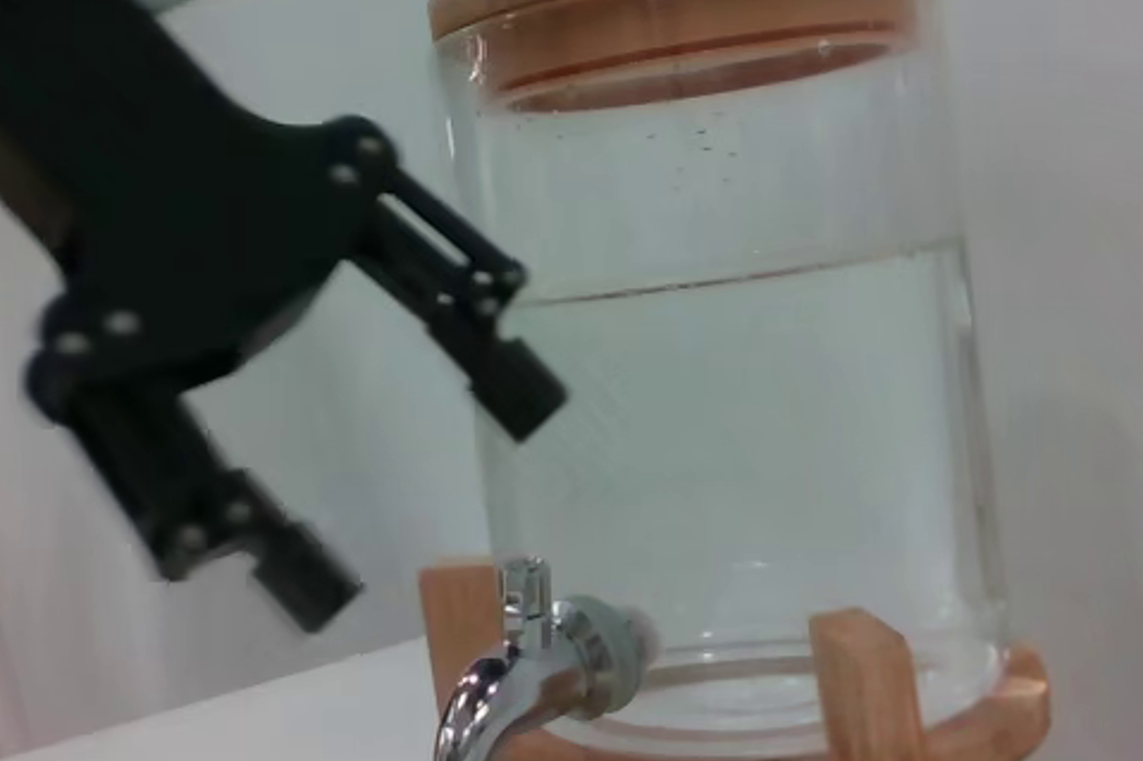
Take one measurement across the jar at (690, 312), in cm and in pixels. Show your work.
Real span ≈ 12.8 cm
Edge pixels: (515, 326), (970, 290)
Span in the image = √((970 - 515)² + (326 - 290)²) = 456 px
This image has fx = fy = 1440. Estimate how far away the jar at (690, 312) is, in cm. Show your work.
Depth = focal length × real span / span in the image = 1440 × 12.8 / 456 = 40.4 cm
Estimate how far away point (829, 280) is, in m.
0.384
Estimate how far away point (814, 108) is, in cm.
38.4
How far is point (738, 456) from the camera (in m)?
0.387
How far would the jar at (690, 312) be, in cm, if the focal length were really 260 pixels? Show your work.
Depth = focal length × real span / span in the image = 260 × 12.8 / 456 = 7.3 cm
